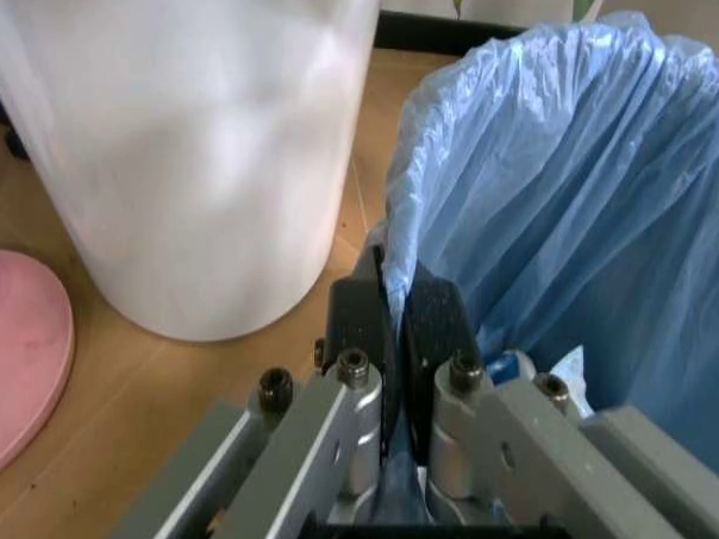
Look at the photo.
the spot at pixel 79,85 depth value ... 0.254 m
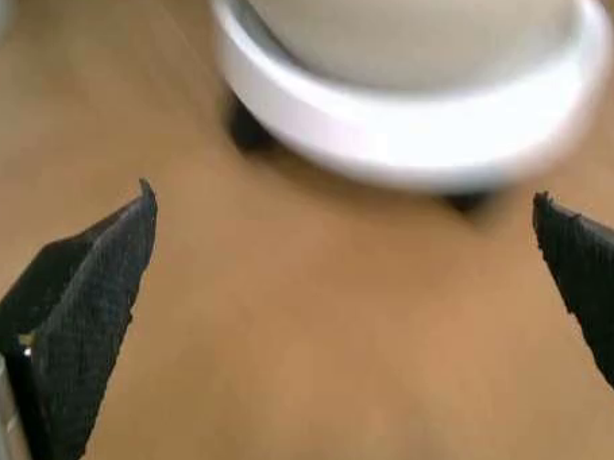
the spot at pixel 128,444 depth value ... 0.317 m
